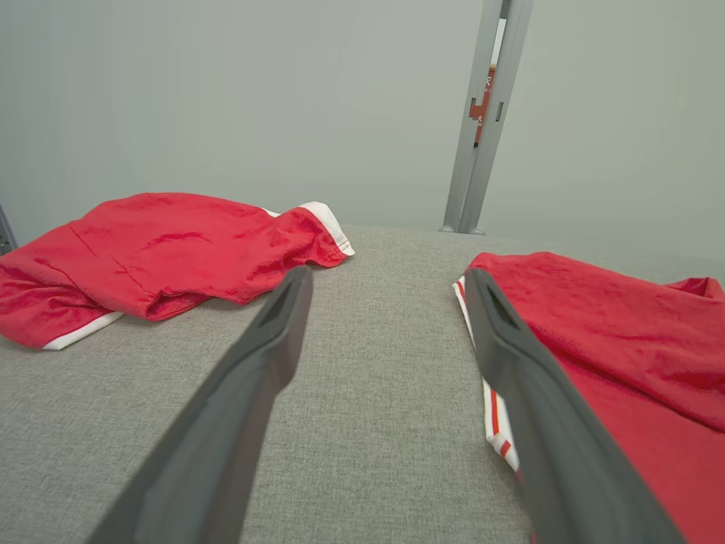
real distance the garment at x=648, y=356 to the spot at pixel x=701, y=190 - 74.1 cm.
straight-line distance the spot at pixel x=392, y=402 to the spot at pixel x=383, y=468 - 4.2 cm.
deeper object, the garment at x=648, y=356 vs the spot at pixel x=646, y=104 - The spot at pixel x=646, y=104.
